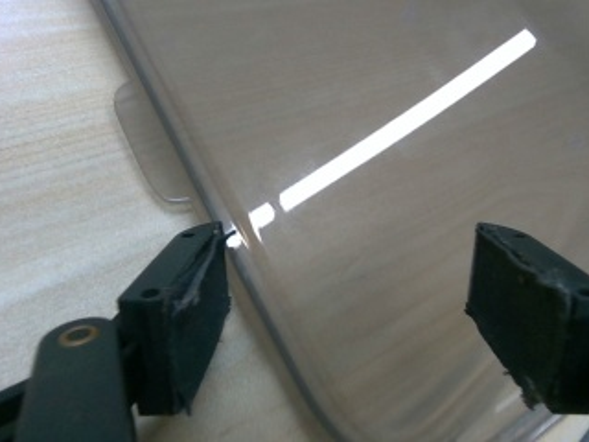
<question>Looking at this photo, what's the depth of the lid at column 389, row 139?</question>
<answer>15.8 centimeters</answer>
<question>Need depth of the spot at pixel column 69, row 19 from the camera.</question>
<answer>13.8 centimeters</answer>
<question>which one closer to camera, the spot at pixel column 431, row 69 or the spot at pixel column 424, row 356?</question>
<answer>The spot at pixel column 424, row 356</answer>
<question>depth from camera for the spot at pixel column 551, row 161</question>
<answer>18.6 centimeters</answer>
<question>Where along the depth axis is the spot at pixel column 6, row 266, counting from the camera?</question>
<answer>9.9 centimeters</answer>
<question>Who's closer to the camera, the spot at pixel column 457, row 94 or the spot at pixel column 310, row 262?</question>
<answer>The spot at pixel column 310, row 262</answer>
<question>Tell me the distance between the lid at column 389, row 139 and the spot at pixel column 431, row 69.</question>
<answer>5.8 centimeters</answer>
<question>If you stretched a string from the spot at pixel column 551, row 161 straight to the spot at pixel column 310, row 262, how long would it be?</question>
<answer>14.2 centimeters</answer>
